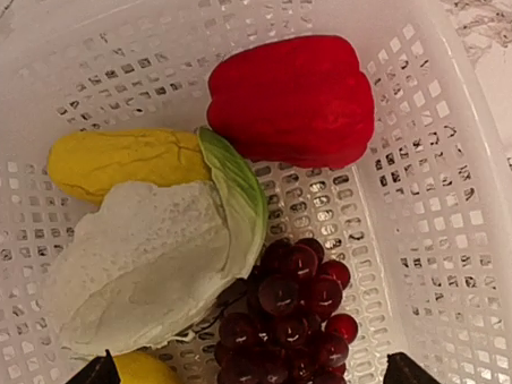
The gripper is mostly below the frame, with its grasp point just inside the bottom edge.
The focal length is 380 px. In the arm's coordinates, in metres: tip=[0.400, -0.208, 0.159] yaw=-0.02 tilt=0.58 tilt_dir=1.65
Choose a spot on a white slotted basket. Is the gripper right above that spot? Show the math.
White slotted basket: at (443, 184)
Where the gripper would land: (263, 310)
Error right in the picture ≈ 0.090 m
Error up in the picture ≈ 0.059 m
Picture right, in the arm's axes = (cos(yaw), sin(yaw)) = (cos(-0.02), sin(-0.02)) = (1.000, -0.020)
Picture up, in the arm's axes = (-sin(yaw), cos(yaw)) = (0.020, 1.000)
Move = error right × picture right + error up × picture up = 0.090 × (1.000, -0.020) + 0.059 × (0.020, 1.000) = (0.091, 0.057) m
Target = tip + move = (0.400, -0.208) + (0.091, 0.057) = (0.491, -0.151) m
Distance to move = √(0.091² + 0.057²) = 0.107 m
Lined up (within 0.02 m)? 0.107 ≥ 0.02, so no
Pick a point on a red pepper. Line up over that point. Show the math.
Red pepper: at (293, 102)
Where the gripper would land: (263, 310)
Error right in the picture ≈ 0.019 m
Error up in the picture ≈ 0.104 m
Picture right, in the arm's axes = (cos(yaw), sin(yaw)) = (cos(-0.02), sin(-0.02)) = (1.000, -0.020)
Picture up, in the arm's axes = (-sin(yaw), cos(yaw)) = (0.020, 1.000)
Move = error right × picture right + error up × picture up = 0.019 × (1.000, -0.020) + 0.104 × (0.020, 1.000) = (0.021, 0.104) m
Target = tip + move = (0.400, -0.208) + (0.021, 0.104) = (0.421, -0.104) m
Distance to move = √(0.021² + 0.104²) = 0.106 m
Lined up to begin with (within 0.02 m)? 0.106 ≥ 0.02, so no
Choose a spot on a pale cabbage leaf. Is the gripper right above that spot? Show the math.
Pale cabbage leaf: at (148, 263)
Where the gripper would land: (263, 310)
Error right in the picture ≈ -0.040 m
Error up in the picture ≈ 0.029 m
Picture right, in the arm's axes = (cos(yaw), sin(yaw)) = (cos(-0.02), sin(-0.02)) = (1.000, -0.020)
Picture up, in the arm's axes = (-sin(yaw), cos(yaw)) = (0.020, 1.000)
Move = error right × picture right + error up × picture up = -0.040 × (1.000, -0.020) + 0.029 × (0.020, 1.000) = (-0.039, 0.030) m
Target = tip + move = (0.400, -0.208) + (-0.039, 0.030) = (0.361, -0.178) m
Distance to move = √((-0.039)² + 0.030²) = 0.049 m
Lined up (within 0.02 m)? 0.049 ≥ 0.02, so no
